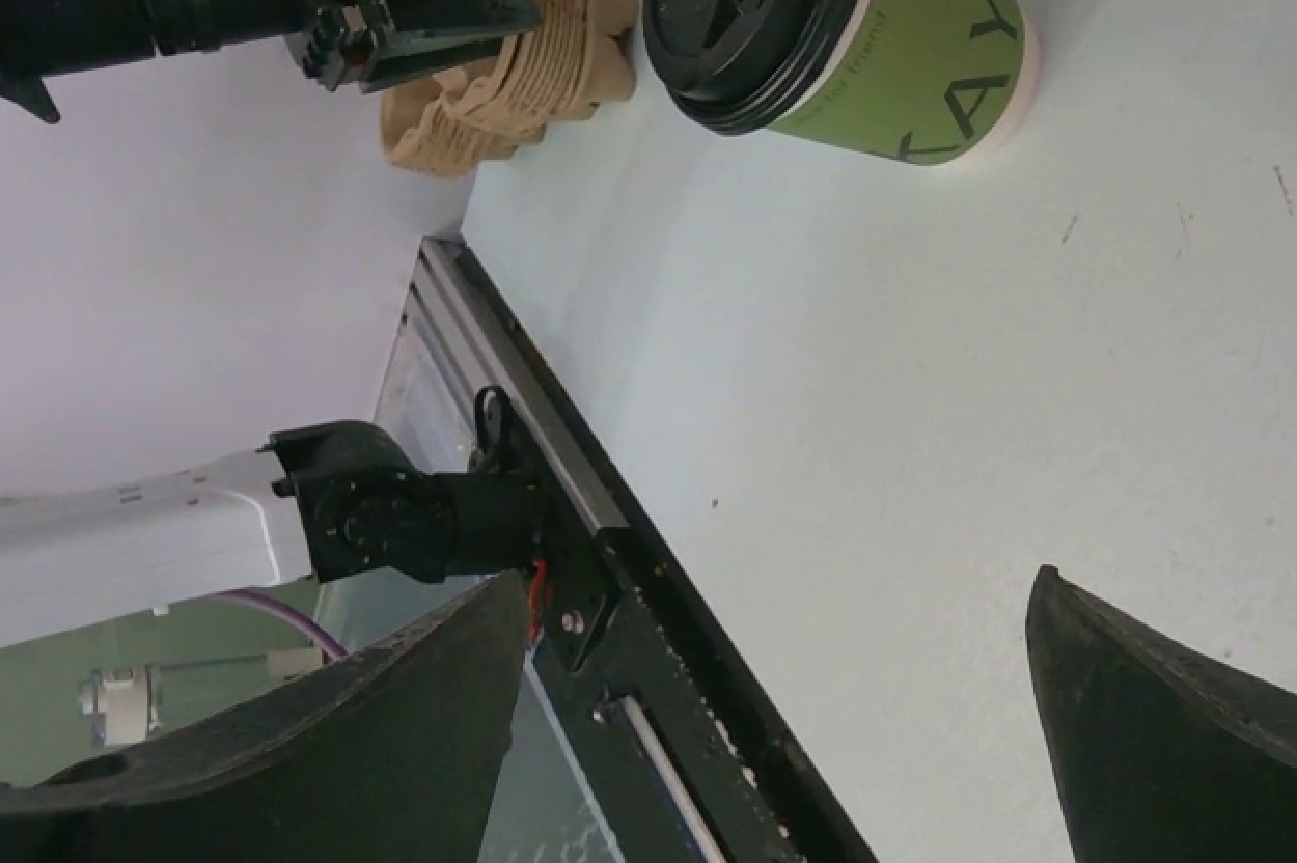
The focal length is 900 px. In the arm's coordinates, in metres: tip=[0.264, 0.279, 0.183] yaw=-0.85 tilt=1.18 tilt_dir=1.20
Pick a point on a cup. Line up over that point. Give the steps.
Cup: pixel (876, 73)
Going straight down, the gripper lands at: (1212, 576)
Offset right in the picture ≈ -0.057 m
Offset up in the picture ≈ 0.147 m
Picture right, in the arm's axes = (cos(yaw), sin(yaw)) = (cos(-0.85), sin(-0.85)) = (0.660, -0.751)
Picture up, in the arm's axes = (-sin(yaw), cos(yaw)) = (0.751, 0.660)
Move = offset right * picture right + offset up * picture up = -0.057 * (0.660, -0.751) + 0.147 * (0.751, 0.660) = (0.073, 0.140) m
Goal = tip + move = (0.264, 0.279) + (0.073, 0.140) = (0.337, 0.419) m
Length of the move = sqrt(0.073^2 + 0.140^2) = 0.158 m
Lined up already (within 0.02 m)? 0.158 >= 0.02, so no
